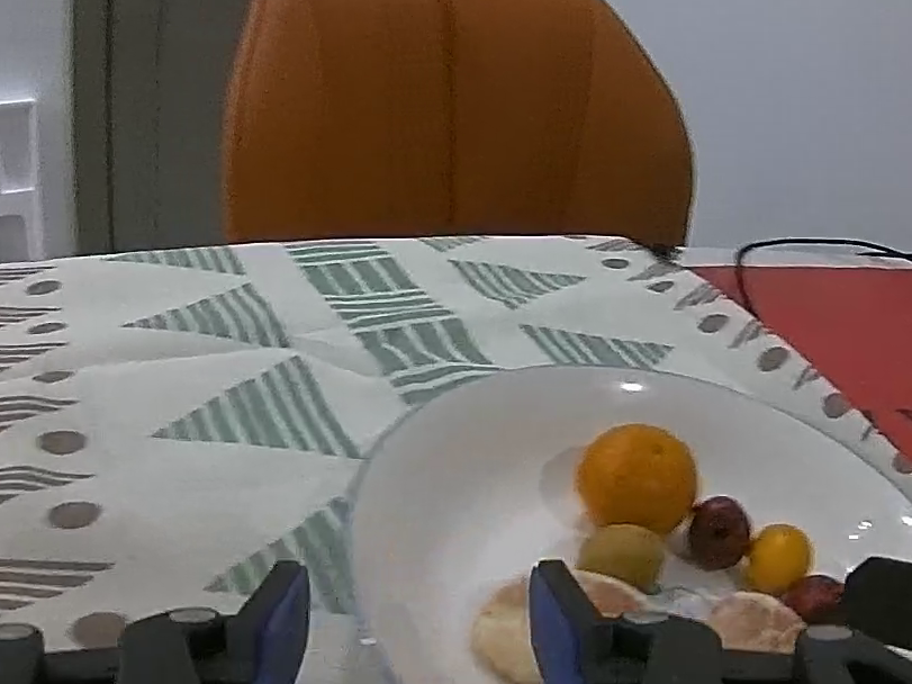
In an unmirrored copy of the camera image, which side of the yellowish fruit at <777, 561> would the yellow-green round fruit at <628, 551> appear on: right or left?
left
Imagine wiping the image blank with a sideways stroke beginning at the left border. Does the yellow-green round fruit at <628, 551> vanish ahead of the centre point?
no
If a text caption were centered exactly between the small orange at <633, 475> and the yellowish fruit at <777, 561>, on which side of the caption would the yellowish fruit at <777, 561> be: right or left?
right
